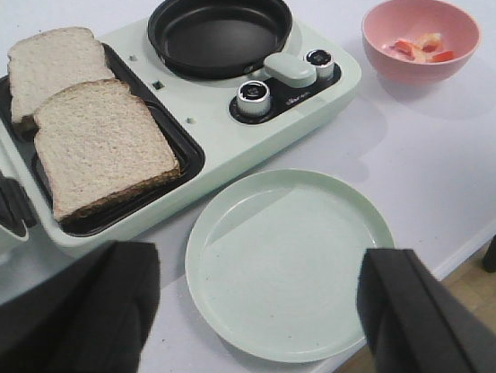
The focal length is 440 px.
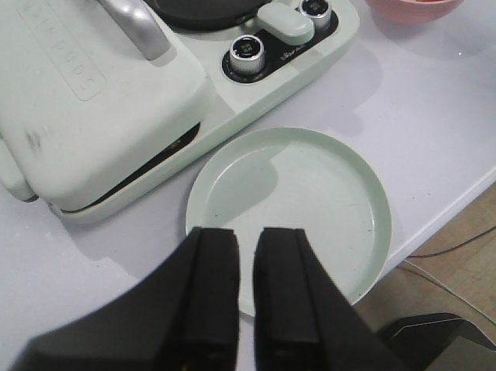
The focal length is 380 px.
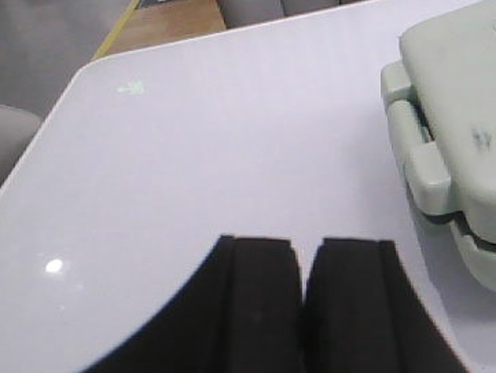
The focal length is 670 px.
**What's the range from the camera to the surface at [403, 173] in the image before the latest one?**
0.383 m

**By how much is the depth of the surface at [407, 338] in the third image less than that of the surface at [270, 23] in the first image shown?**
0.444 m

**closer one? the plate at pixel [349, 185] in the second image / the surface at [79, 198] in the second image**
the surface at [79, 198] in the second image

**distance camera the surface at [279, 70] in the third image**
0.782 m

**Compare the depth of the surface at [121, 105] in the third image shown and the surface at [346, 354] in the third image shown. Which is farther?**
the surface at [121, 105] in the third image shown

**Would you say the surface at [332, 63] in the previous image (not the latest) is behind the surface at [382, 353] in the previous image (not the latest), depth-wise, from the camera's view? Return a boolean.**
true

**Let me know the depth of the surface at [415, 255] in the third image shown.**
0.464 m

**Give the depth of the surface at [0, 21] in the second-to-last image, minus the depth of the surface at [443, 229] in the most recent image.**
-0.103 m

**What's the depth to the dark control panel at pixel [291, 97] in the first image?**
0.447 m

